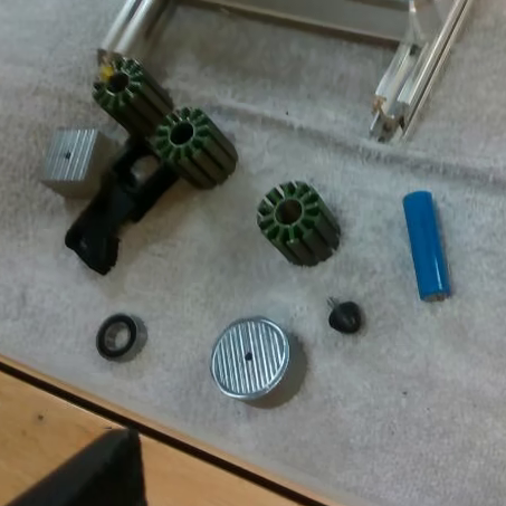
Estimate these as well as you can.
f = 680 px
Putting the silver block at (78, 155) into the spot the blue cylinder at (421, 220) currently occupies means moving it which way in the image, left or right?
right
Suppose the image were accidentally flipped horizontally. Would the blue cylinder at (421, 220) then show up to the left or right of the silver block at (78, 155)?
left
